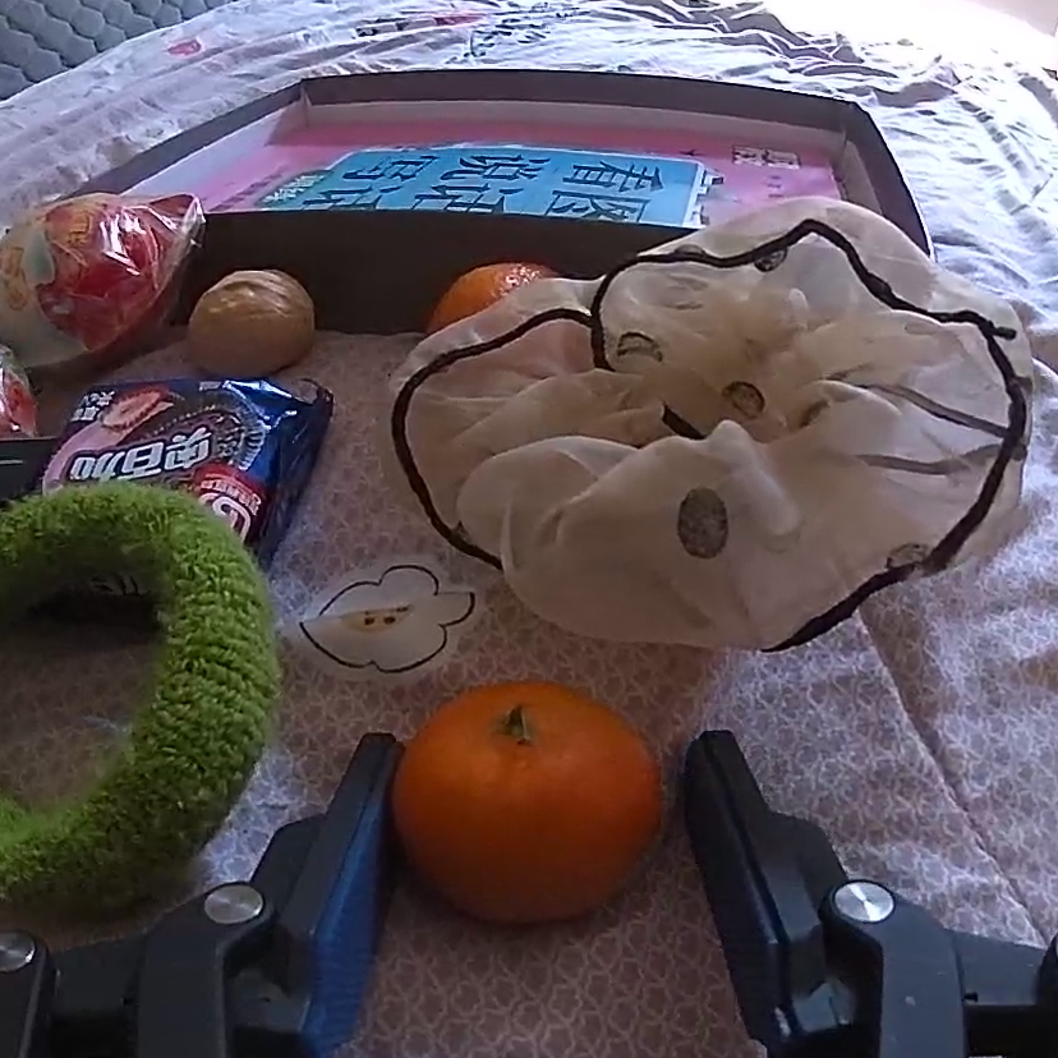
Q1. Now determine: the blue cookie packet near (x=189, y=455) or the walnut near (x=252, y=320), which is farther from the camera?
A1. The walnut.

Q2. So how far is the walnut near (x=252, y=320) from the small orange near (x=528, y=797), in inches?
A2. 5.5 inches.

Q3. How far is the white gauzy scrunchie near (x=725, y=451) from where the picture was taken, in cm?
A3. 10.5 centimetres.

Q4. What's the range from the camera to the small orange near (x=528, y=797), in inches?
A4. 3.8 inches.

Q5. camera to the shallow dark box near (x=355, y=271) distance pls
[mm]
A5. 199 millimetres.

